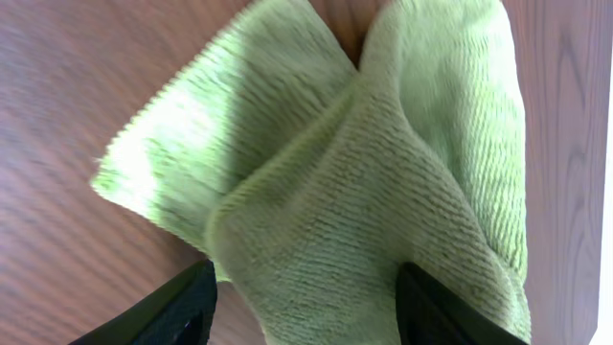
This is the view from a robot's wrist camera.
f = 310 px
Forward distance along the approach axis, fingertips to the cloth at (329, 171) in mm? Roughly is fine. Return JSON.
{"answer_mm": 23}

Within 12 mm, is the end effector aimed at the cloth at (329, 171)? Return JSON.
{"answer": false}

